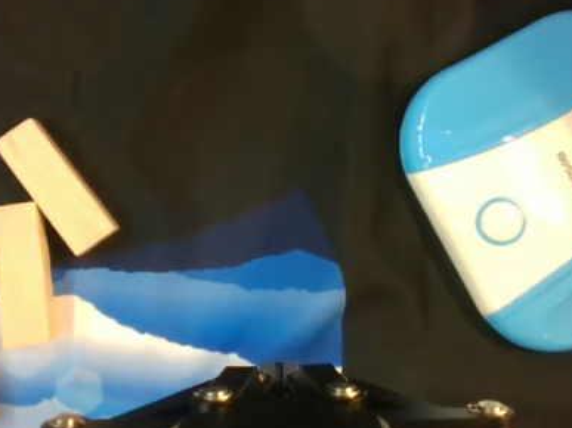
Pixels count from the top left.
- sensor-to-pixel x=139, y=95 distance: 36 cm.
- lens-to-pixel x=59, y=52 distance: 36 cm.
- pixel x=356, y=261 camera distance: 37 cm.
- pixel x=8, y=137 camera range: 35 cm.
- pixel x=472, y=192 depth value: 35 cm.
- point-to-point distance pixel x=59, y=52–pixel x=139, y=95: 5 cm.
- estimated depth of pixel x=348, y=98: 37 cm.
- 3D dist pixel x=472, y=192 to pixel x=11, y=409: 27 cm.
